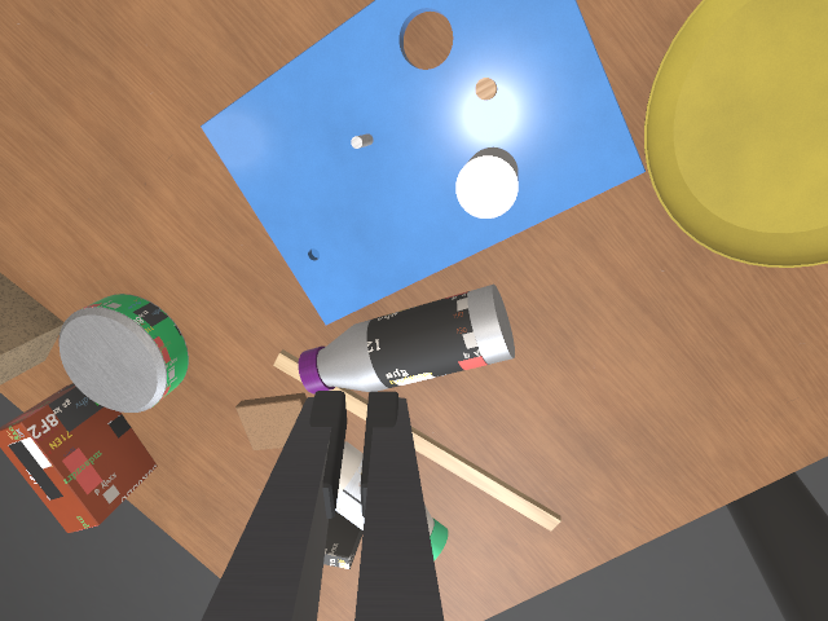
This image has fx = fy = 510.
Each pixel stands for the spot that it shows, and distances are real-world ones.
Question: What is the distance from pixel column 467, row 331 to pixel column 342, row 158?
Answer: 12.5 centimetres

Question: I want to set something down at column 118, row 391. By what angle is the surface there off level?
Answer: 0 deg

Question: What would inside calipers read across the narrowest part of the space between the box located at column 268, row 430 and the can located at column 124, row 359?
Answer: 4.6 centimetres

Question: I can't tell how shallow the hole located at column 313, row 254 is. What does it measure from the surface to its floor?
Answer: 0.6 centimetres

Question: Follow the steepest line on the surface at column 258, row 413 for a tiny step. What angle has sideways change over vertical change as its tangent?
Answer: 90 deg

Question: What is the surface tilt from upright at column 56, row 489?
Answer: 90 deg

